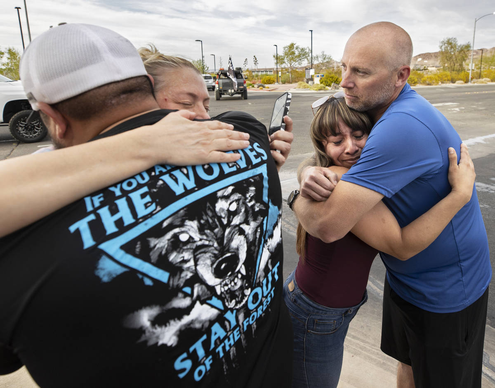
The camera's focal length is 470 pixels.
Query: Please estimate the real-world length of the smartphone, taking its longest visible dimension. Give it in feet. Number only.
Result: 0.4
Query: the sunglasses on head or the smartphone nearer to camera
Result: smartphone
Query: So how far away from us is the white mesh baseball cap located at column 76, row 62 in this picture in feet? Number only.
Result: 2.8
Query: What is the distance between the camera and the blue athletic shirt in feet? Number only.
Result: 4.1
